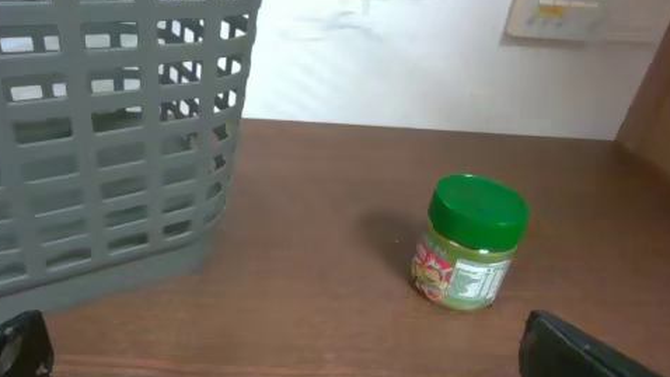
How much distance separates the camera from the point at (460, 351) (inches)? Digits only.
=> 12.9
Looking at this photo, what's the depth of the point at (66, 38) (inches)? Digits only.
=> 7.6
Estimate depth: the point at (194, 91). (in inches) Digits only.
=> 9.9
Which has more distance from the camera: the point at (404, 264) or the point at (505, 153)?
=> point at (505, 153)
